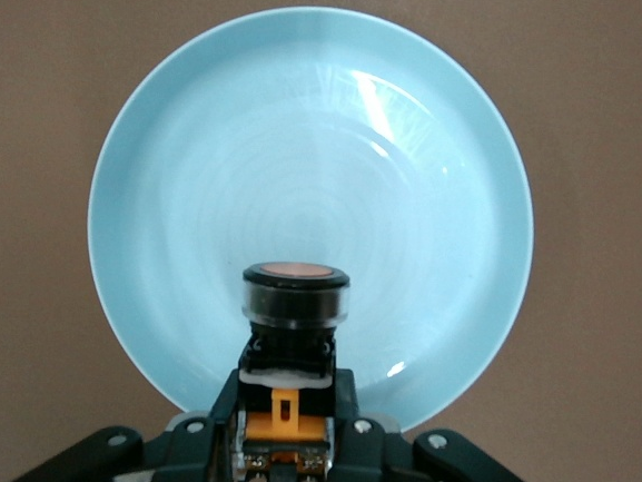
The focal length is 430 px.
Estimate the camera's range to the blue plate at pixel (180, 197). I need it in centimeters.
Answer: That's 19.6 cm.
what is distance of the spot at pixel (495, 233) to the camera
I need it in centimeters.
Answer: The camera is 18.7 cm from the spot at pixel (495, 233).
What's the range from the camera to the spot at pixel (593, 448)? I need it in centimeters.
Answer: 20.3 cm or so.
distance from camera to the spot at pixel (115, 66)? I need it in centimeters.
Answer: Looks like 19.4 cm.
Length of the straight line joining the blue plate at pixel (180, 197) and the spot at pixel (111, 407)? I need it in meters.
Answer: Looks like 0.112 m.
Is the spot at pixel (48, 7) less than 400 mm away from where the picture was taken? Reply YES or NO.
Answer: YES.
